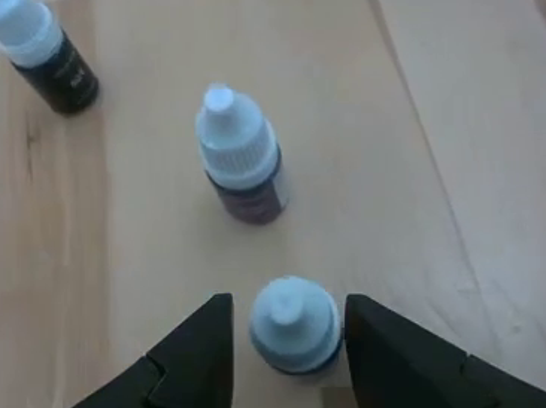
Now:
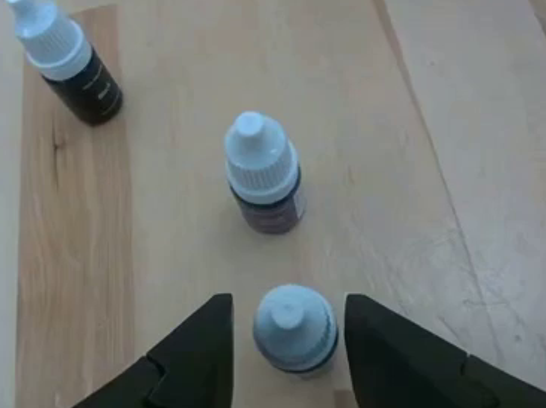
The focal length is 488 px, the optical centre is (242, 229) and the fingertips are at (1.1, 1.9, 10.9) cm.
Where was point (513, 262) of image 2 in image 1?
[510, 249]
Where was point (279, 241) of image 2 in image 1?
[262, 232]
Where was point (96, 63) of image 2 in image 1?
[67, 49]
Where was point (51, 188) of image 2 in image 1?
[25, 181]
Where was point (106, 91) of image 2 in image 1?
[80, 79]
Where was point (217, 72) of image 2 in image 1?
[196, 58]
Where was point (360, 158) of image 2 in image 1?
[347, 147]
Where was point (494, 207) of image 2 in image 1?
[489, 191]
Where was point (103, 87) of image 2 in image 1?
[76, 74]
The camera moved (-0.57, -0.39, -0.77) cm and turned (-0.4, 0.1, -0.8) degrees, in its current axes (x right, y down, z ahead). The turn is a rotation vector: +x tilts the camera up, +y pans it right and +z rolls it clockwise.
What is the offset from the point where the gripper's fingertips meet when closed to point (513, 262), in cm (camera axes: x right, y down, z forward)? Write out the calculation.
Same point in image 1: (510, 249)
Lens distortion: small
Corrected for the turn = (510, 249) rotated by (0.4, -0.1, 0.8) degrees = (509, 249)
Disparity in y = 249 - 262 = -13 px
Pixels from centre = 249 - 229 = 20 px
Depth = (focal length * move down - pixels from centre * move ahead) / disparity = (488 * (-0.39) - 20 * (-0.77)) / (-13) = (-190.32 - (-15.4)) / (-13) = -174.92 / (-13) = 13.5 cm
Right of the camera = (x - centre x) * depth / focal length = (513 - 242) * 13.5 / 488 = 7.5 cm
Down from the camera = (y - centre y) * depth / focal length = (262 - 229) * 13.5 / 488 = 0.9 cm
Offset = (right, down, depth) - fingertips = (7.5, 0.9, 13.5) - (1.1, 1.9, 10.9) = (6.4, -1.0, 2.6) cm
Would the fingertips close on that exact spot? no
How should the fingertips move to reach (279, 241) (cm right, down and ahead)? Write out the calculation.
Same point in image 1: (262, 232)
Lens distortion: small
Corrected for the turn = (262, 232) rotated by (0.4, -0.1, 0.8) degrees = (261, 229)
Disparity in x = 261 - 279 = -18 px
Pixels from centre = 261 - 242 = 19 px
Depth = (focal length * move right - pixels from centre * move ahead) / disparity = (488 * (-0.57) - 19 * (-0.77)) / (-18) = (-278.16 - (-14.63)) / (-18) = -263.53 / (-18) = 14.6 cm
Right of the camera = (x - centre x) * depth / focal length = (279 - 242) * 14.6 / 488 = 1.1 cm
Down from the camera = (y - centre y) * depth / focal length = (241 - 229) * 14.6 / 488 = 0.4 cm
Offset = (right, down, depth) - fingertips = (1.1, 0.4, 14.6) - (1.1, 1.9, 10.9) = (0.0, -1.5, 3.7) cm
Would the fingertips close on that exact spot? no
